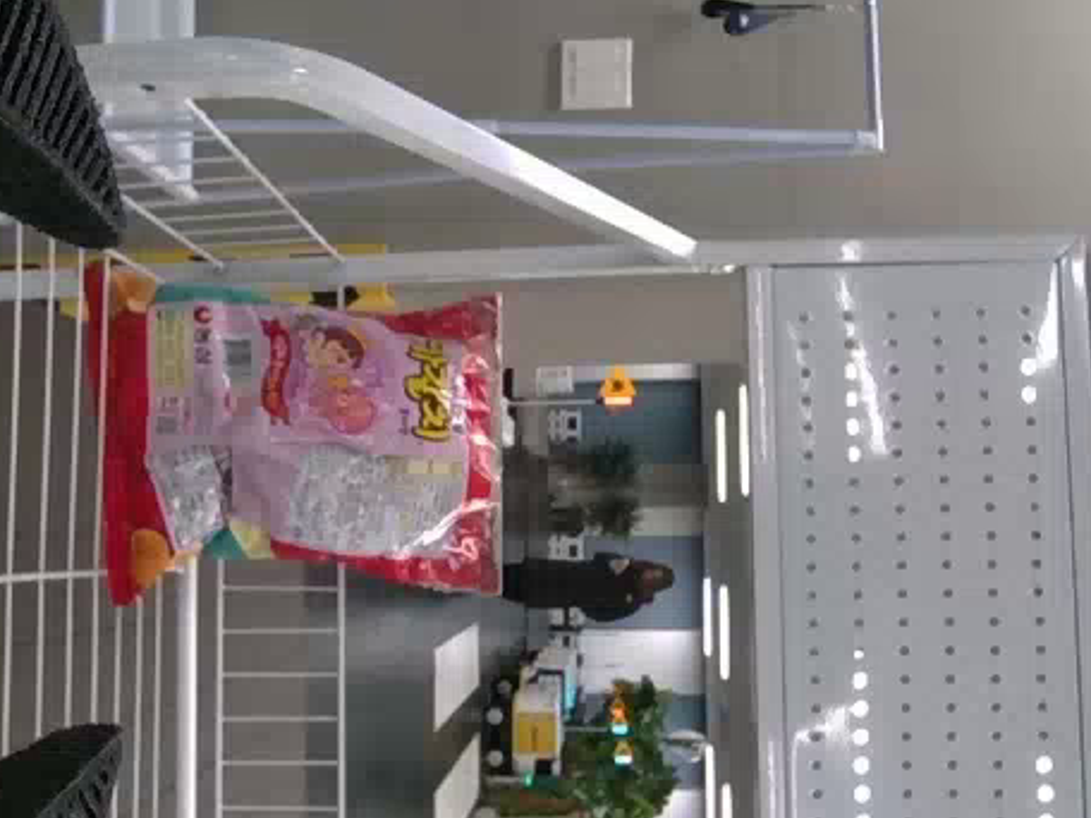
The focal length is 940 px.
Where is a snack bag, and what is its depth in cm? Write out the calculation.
Pixel: (285, 431)
Opposite edges: (108, 434), (489, 421)
Size in the image = sqrt((489 - 108)**2 + (434 - 421)**2) = 381 px
Actual size ~ 20.4 cm
Distance = focal length * actual size / size in the image = 940 * 20.4 / 381 = 50.3 cm
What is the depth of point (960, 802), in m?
0.524
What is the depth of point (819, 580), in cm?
53.6
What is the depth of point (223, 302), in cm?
50.0
